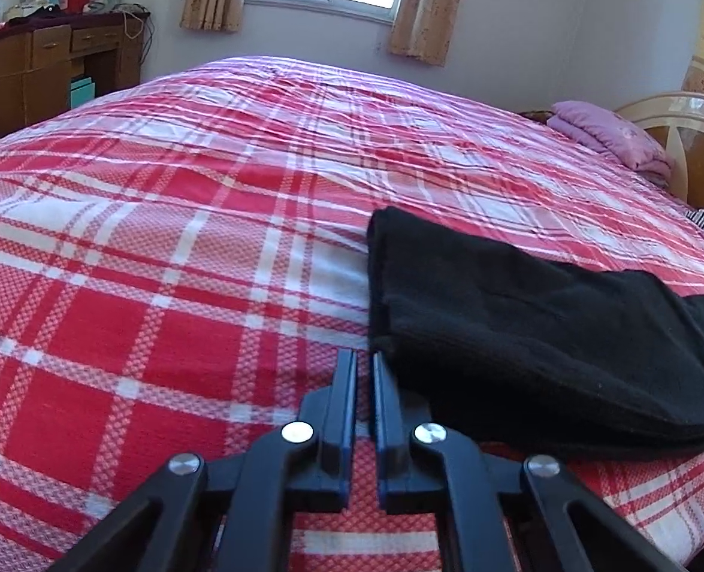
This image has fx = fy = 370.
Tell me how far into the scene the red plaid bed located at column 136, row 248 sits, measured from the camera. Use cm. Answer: 13.9 cm, roughly.
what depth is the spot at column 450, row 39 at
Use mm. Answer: Approximately 1846 mm.
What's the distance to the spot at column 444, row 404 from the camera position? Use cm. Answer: Close to 12.1 cm.
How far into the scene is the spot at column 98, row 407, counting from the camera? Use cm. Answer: Close to 8.8 cm.
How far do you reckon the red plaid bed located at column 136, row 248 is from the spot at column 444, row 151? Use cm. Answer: My estimate is 42.2 cm.
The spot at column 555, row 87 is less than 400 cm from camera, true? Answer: yes
